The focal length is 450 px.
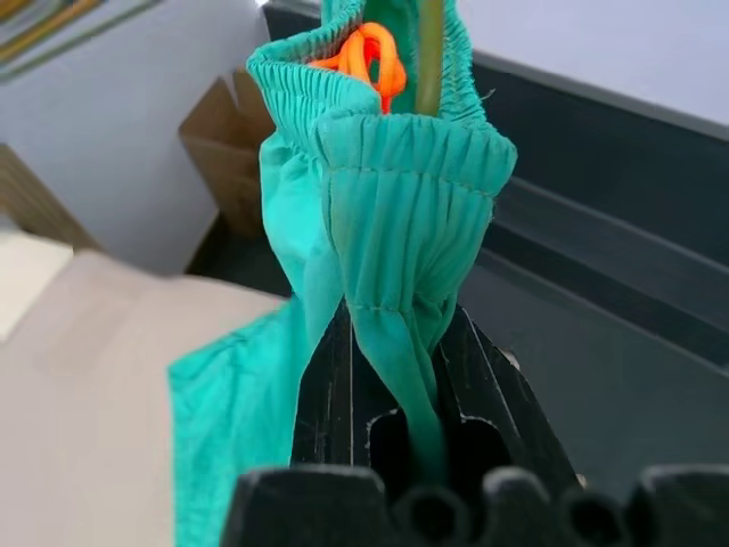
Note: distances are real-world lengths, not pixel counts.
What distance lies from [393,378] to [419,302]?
1.2cm

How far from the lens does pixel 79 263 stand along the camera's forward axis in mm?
430

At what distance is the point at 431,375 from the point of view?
0.213 feet

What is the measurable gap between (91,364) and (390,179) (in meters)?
0.385

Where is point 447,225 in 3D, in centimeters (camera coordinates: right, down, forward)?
(1.2, -0.7, 6.3)

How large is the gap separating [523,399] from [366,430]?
2.3cm

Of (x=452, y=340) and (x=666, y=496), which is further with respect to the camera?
(x=452, y=340)

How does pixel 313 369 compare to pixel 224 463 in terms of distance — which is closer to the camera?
pixel 313 369

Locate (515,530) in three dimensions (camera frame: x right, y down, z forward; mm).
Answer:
(18, 29, 50)

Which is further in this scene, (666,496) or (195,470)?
(195,470)

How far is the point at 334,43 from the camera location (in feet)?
0.398

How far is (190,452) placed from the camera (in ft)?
1.022

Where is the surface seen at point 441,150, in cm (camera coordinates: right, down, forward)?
(1.1, -1.6, 6.0)

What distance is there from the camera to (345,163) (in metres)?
0.061

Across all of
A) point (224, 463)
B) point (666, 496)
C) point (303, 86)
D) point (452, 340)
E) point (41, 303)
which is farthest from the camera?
point (41, 303)

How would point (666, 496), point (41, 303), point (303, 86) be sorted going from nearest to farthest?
point (666, 496) → point (303, 86) → point (41, 303)

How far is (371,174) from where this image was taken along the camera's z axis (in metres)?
0.061

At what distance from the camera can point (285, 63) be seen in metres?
0.112

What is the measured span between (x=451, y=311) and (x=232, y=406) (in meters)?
0.291

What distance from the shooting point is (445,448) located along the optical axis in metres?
0.063

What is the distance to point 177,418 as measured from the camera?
12.90 inches

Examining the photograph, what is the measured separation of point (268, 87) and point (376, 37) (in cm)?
3.2
